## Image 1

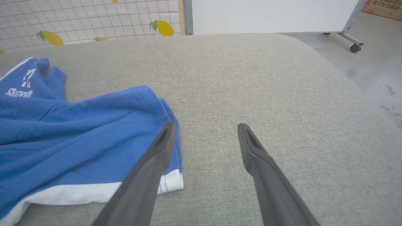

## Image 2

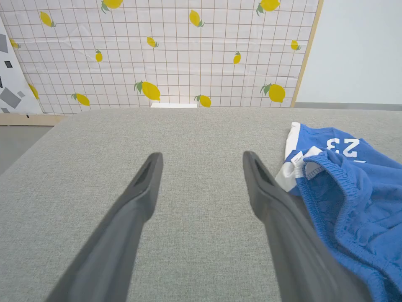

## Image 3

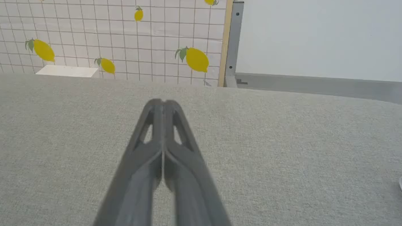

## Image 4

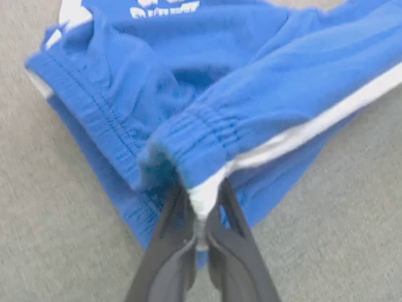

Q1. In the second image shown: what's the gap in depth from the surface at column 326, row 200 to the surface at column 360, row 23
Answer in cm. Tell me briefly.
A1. Roughly 71.2 cm.

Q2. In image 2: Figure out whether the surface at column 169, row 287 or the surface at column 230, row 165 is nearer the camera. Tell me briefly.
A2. Closer: the surface at column 169, row 287

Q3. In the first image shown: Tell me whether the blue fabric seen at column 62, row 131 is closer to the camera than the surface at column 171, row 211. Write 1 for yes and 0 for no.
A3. 0

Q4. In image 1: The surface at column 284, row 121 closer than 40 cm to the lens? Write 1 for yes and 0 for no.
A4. 1

